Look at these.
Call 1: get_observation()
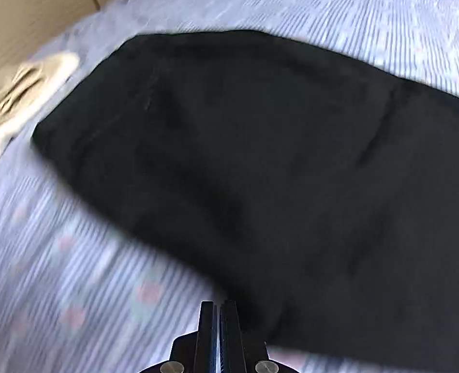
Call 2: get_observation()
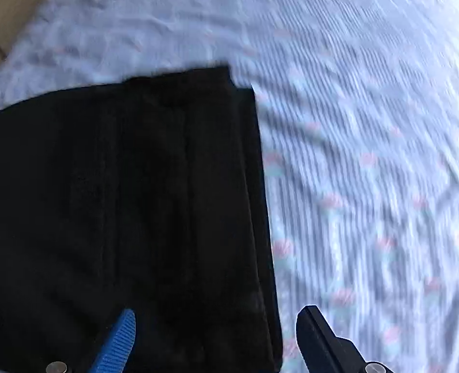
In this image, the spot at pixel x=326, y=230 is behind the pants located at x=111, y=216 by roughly 53 mm.
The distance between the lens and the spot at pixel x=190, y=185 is 205 mm.
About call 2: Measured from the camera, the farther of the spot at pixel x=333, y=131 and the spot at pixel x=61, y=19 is the spot at pixel x=61, y=19.
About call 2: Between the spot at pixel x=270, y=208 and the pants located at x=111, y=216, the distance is 142 mm.
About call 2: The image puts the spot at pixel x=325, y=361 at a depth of 76 mm.
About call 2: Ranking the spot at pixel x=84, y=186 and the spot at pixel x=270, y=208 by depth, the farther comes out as the spot at pixel x=270, y=208.
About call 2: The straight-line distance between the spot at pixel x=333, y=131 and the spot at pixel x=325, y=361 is 269 mm.
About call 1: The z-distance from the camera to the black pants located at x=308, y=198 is 187 mm.
